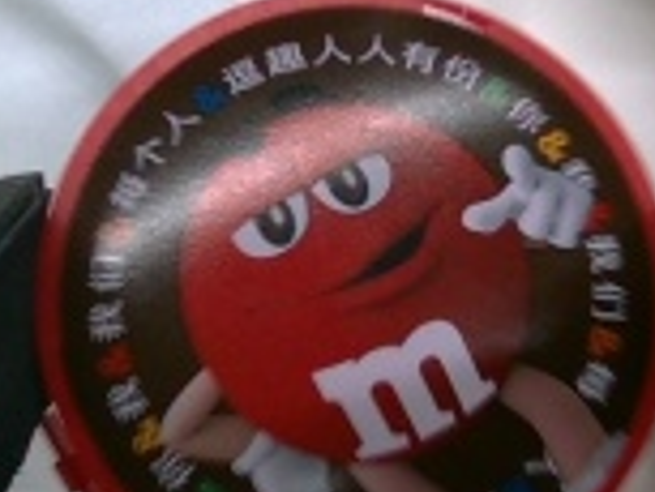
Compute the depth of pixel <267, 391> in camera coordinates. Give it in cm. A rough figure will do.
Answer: 9 centimetres
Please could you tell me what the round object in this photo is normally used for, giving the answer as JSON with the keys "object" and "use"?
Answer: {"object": "round container with M&M's branding", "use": "holding sweets or chocolates"}
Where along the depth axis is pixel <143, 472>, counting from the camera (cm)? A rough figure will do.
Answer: 9 centimetres
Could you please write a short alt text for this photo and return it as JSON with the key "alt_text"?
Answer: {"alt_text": "Close-up of a round, red-rimmed container with a smiling red M&M's character and Chinese text on a dark brown background."}
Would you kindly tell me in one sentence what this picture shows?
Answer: The picture shows a close-up of a round container with a red rim, decorated with a red M&M's character wearing white gloves and ringed by Chinese writing.
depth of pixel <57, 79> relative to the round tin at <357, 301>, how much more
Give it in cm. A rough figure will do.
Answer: 9 centimetres
